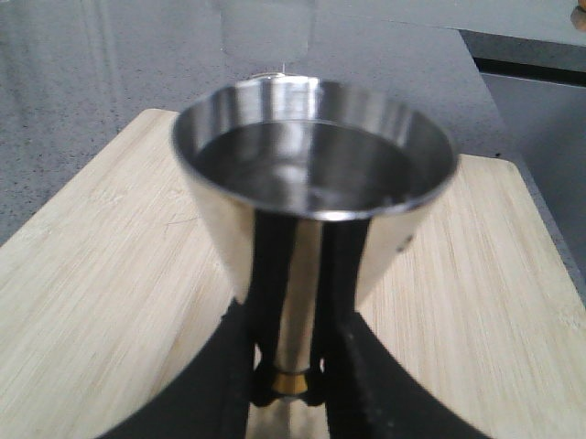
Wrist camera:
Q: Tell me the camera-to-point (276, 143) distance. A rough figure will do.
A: Roughly 107 mm
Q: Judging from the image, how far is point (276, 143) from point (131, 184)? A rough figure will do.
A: Roughly 178 mm
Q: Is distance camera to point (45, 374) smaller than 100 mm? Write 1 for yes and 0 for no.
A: 0
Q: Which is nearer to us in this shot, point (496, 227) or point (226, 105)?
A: Point (226, 105)
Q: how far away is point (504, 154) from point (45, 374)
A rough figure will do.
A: Roughly 358 mm
